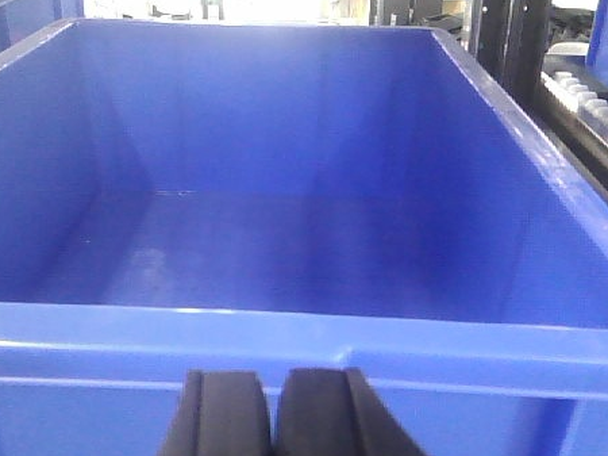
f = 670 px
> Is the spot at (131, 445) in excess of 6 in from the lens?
yes
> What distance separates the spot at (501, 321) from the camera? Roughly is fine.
15 in
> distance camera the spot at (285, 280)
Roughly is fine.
21 in
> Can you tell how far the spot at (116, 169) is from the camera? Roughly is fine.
26 in
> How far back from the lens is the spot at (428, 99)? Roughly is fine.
23 in
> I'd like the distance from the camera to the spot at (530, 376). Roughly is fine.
8 in
